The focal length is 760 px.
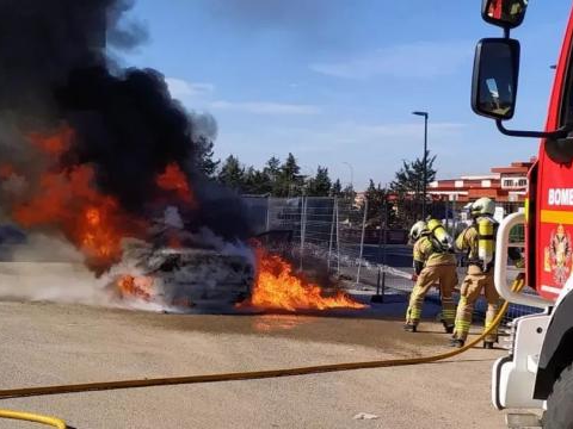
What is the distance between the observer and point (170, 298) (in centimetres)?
1039

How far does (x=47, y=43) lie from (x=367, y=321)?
742 centimetres

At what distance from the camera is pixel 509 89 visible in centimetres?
309

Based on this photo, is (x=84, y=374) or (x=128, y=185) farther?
(x=128, y=185)

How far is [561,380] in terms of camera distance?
9.48 feet

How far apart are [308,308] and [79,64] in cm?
599

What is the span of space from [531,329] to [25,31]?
11.5 meters

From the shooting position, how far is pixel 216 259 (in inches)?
408

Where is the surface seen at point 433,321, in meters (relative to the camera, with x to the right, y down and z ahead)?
(2.02, 1.46, 10.37)

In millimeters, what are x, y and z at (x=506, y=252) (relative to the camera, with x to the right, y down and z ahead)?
(1099, 188, 3780)

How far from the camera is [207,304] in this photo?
1042 cm

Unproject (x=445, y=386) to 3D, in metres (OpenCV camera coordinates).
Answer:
(1.35, 1.46, 6.43)

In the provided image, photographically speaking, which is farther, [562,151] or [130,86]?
[130,86]

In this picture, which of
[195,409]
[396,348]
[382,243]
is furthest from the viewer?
[382,243]

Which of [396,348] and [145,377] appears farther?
[396,348]

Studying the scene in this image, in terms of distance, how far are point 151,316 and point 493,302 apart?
4.28m

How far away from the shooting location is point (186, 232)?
11.1m

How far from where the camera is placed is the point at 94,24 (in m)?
13.4

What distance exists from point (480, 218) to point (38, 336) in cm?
487

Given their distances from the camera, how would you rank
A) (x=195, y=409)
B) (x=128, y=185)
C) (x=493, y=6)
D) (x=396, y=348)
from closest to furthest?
(x=493, y=6), (x=195, y=409), (x=396, y=348), (x=128, y=185)

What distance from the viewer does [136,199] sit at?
12.3 metres

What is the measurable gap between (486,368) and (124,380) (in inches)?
135

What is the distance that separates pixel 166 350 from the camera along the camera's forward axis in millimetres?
7501
